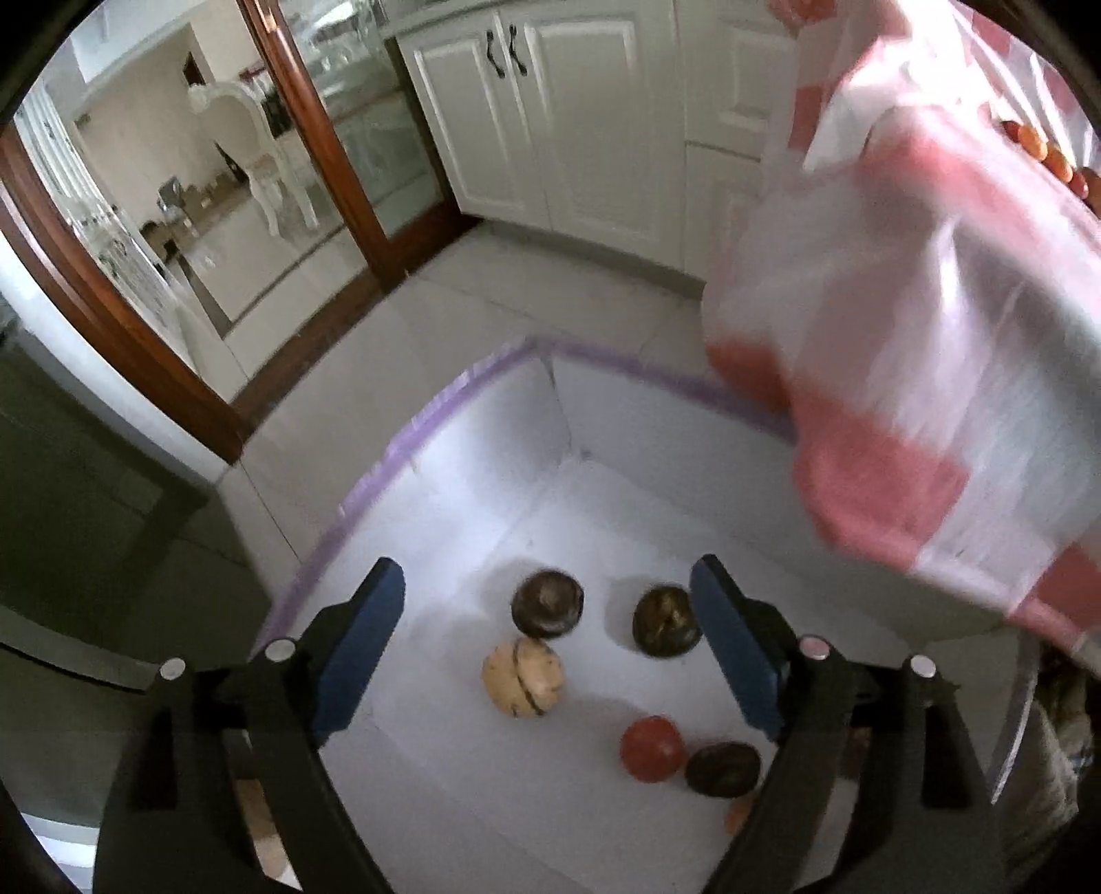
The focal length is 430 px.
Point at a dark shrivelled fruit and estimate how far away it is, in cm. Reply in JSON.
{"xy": [548, 603], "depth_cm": 22.3}
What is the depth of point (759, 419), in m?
0.157
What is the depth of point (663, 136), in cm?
60.2
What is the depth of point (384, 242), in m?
1.188
